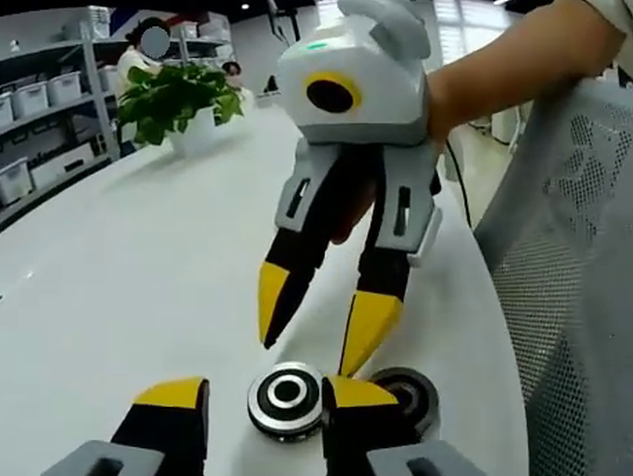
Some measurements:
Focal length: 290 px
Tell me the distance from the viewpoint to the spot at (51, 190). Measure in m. 1.590 metres
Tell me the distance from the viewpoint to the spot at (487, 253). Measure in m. 0.261 metres
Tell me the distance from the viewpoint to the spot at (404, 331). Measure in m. 0.181 metres
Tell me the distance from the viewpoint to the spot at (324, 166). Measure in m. 0.172 metres
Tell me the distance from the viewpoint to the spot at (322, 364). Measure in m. 0.164 metres
